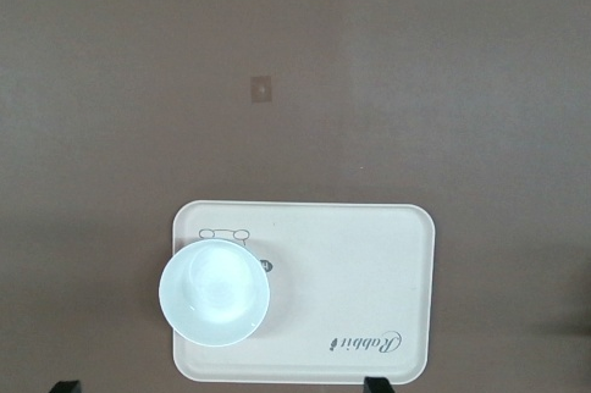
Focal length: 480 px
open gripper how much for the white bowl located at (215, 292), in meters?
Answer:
0.119 m
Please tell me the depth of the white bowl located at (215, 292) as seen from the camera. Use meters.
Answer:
0.551 m
